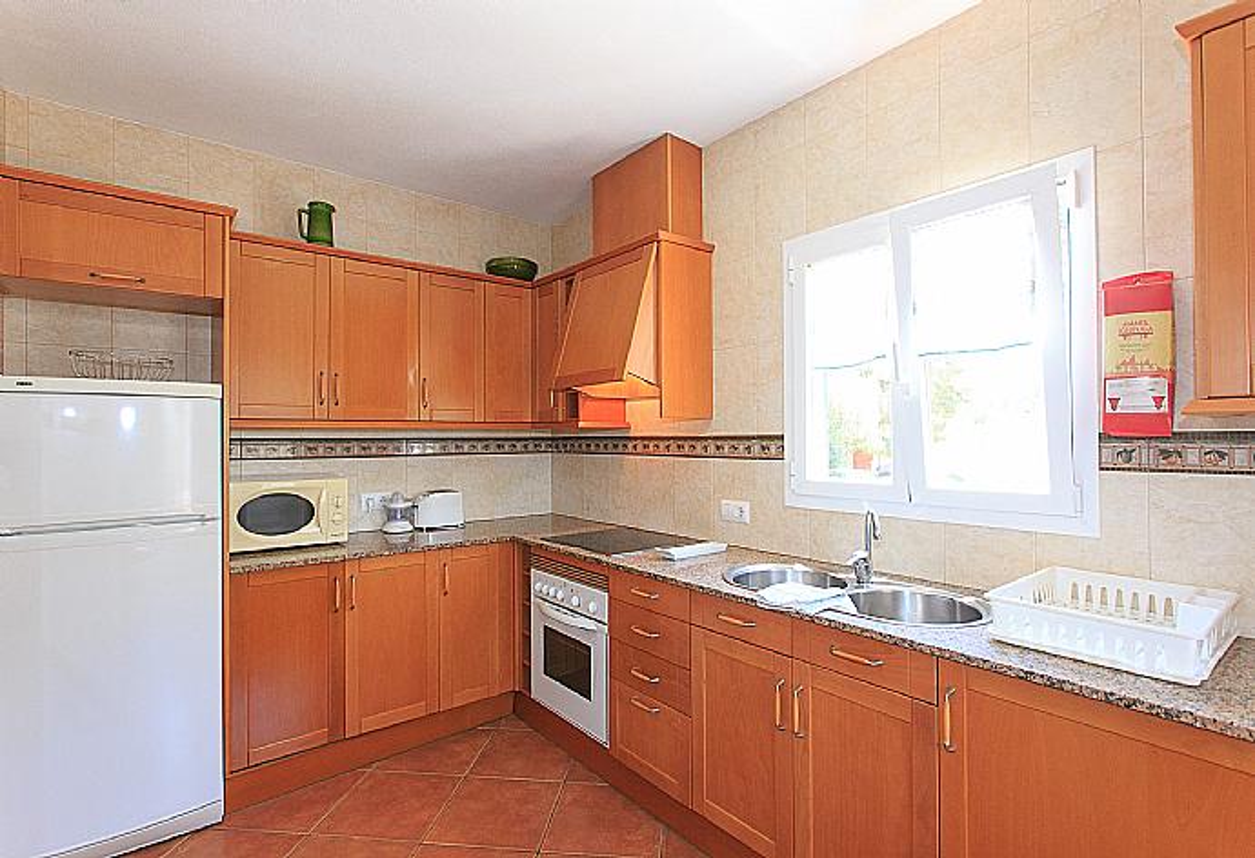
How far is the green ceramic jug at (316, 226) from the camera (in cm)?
317.0
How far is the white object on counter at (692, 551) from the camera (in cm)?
281.2
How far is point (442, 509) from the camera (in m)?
3.561
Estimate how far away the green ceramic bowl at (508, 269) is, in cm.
381.1
